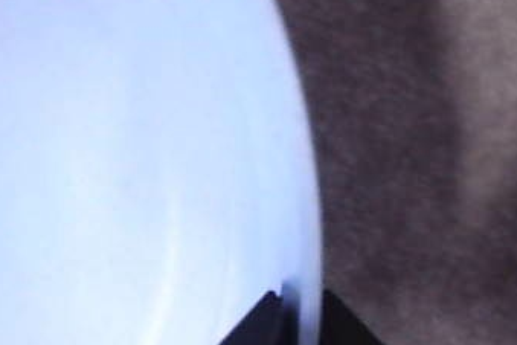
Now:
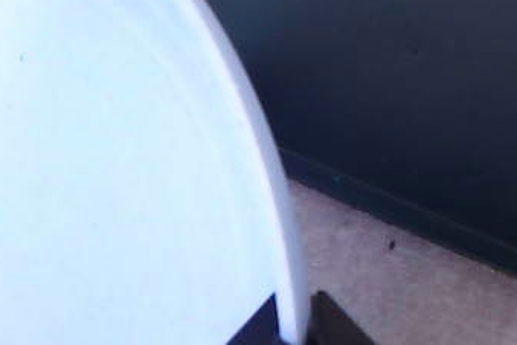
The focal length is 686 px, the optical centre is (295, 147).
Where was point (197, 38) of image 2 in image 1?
moved
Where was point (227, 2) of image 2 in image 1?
out of view
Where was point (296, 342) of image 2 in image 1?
on the gripper
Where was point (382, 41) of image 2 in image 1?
out of view
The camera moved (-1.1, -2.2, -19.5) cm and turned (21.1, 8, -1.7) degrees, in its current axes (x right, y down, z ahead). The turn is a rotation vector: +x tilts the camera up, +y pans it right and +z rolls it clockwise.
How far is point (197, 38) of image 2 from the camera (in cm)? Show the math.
Match in image 1: it moved, so can't triangulate
Depth by eye: about 10.3 cm
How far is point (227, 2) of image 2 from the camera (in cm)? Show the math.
Match in image 1: out of view, so can't triangulate
Depth by eye: about 37.7 cm
